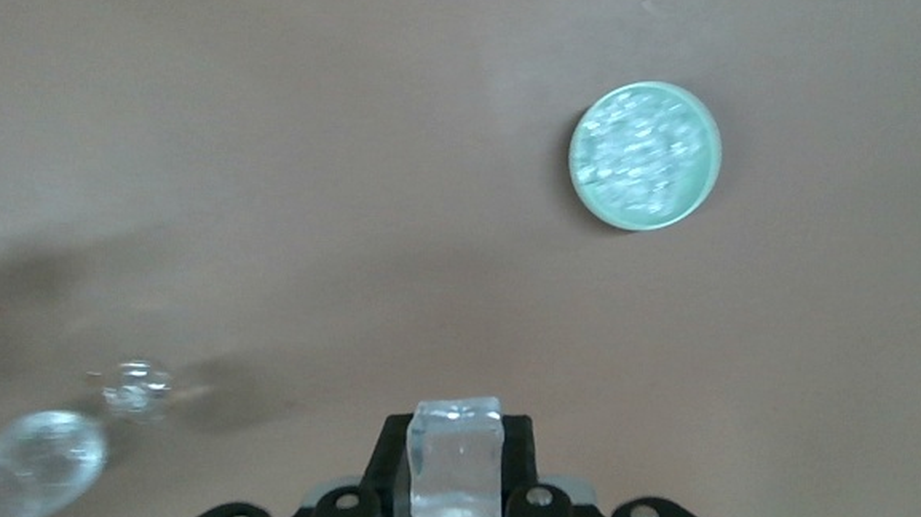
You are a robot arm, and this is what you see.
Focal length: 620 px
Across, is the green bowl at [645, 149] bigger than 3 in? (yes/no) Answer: Yes.
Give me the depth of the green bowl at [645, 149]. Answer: 0.586 m.
